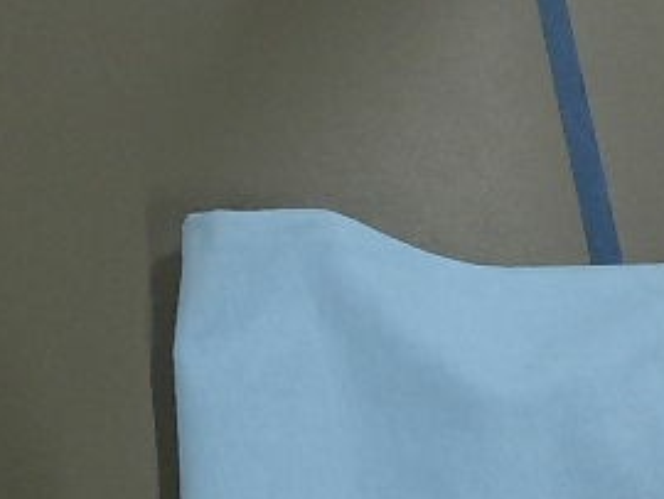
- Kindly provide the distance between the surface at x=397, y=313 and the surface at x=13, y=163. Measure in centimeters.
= 11.2
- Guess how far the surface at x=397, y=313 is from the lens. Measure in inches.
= 12.5
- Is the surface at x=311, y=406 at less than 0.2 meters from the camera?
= no
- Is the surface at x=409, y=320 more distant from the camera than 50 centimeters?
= no
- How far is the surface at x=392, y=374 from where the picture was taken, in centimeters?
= 30.9
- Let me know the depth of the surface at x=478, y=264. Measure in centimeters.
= 33.3
